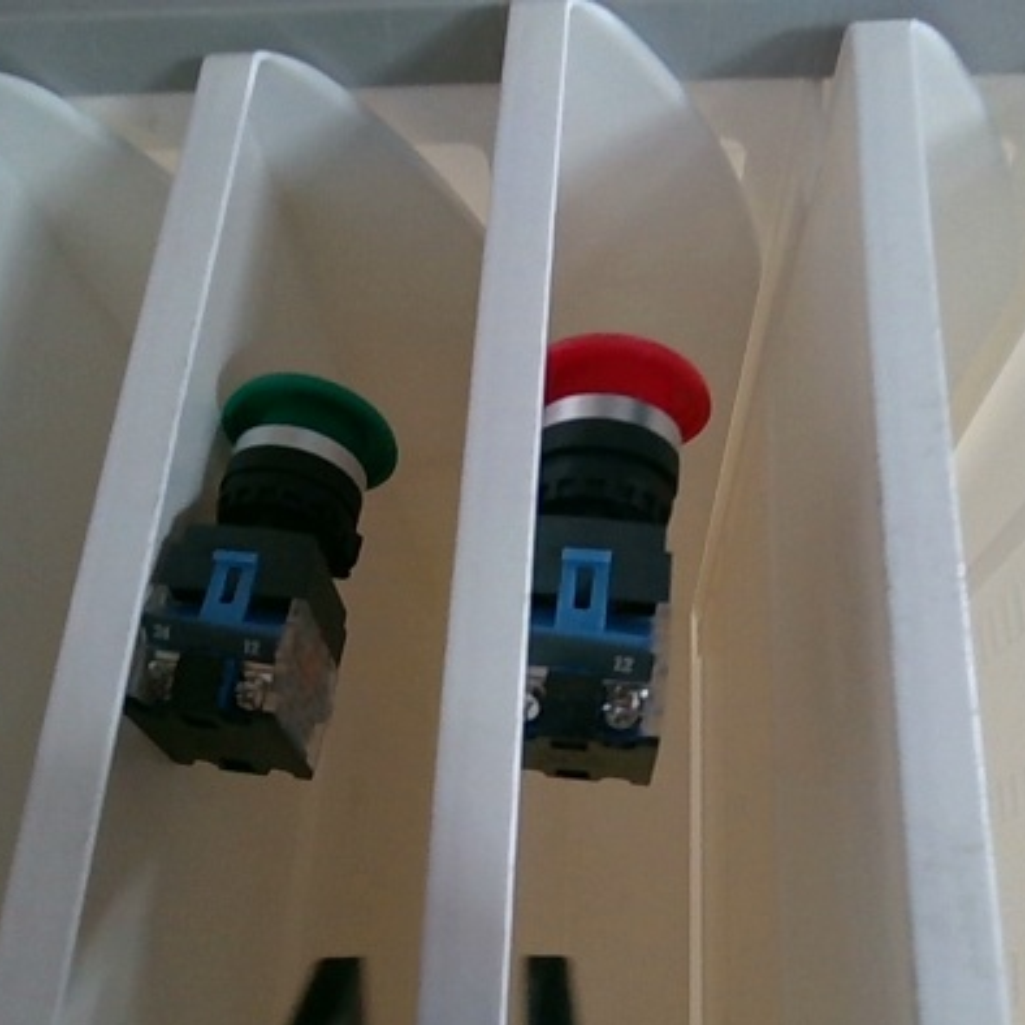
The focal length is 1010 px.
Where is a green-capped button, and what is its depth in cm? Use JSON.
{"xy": [303, 401], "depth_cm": 20.5}
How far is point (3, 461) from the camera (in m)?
0.236
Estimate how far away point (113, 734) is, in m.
0.163
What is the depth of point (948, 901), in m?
0.137
